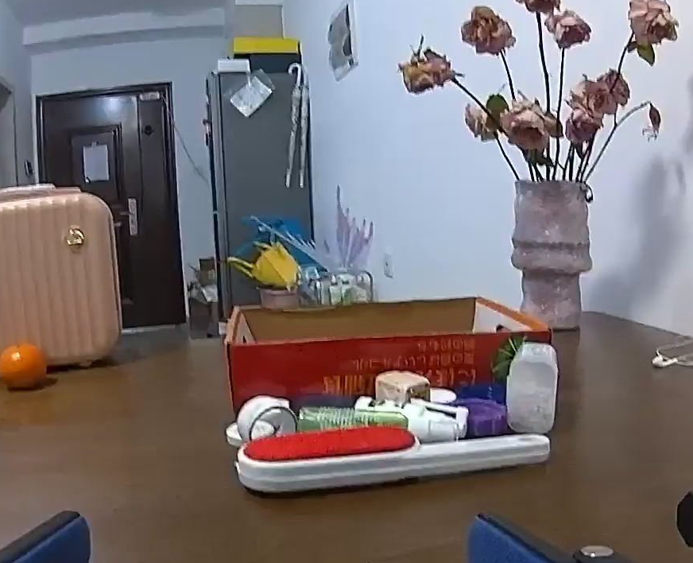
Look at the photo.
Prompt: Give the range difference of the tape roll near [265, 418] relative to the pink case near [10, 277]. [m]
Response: -0.235 m.

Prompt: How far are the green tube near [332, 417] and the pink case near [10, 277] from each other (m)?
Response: 0.498 m.

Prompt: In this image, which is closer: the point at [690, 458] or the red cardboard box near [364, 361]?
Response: The point at [690, 458].

